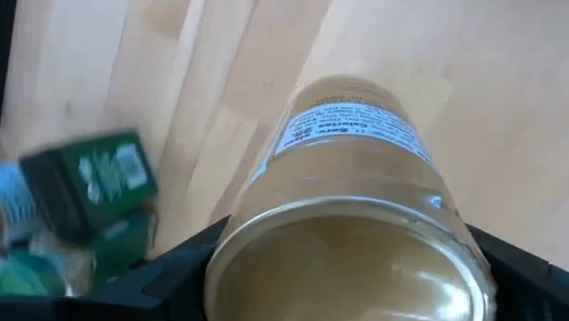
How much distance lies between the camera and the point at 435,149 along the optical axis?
0.234 meters

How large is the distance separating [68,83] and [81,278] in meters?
0.166

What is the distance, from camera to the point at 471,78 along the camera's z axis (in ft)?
0.719

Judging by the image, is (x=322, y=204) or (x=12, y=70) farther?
(x=12, y=70)

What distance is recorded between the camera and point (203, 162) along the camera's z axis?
28.8cm

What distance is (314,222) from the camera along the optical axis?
71 millimetres

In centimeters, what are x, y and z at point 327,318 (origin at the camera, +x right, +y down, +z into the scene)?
(1.0, 3.7, 8.1)

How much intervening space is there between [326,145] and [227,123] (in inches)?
7.78

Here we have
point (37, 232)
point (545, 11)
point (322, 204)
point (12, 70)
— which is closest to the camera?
point (322, 204)

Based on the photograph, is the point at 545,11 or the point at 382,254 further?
the point at 545,11

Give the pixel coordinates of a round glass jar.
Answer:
(349, 259)

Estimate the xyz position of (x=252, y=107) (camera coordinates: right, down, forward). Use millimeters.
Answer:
(-24, -39, 266)

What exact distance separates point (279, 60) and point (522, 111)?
0.162m

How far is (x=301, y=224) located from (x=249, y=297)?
0.079ft

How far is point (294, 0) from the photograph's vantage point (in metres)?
0.240

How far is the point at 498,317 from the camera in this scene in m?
0.071

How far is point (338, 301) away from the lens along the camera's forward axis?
3.09 inches

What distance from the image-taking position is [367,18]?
0.229 meters
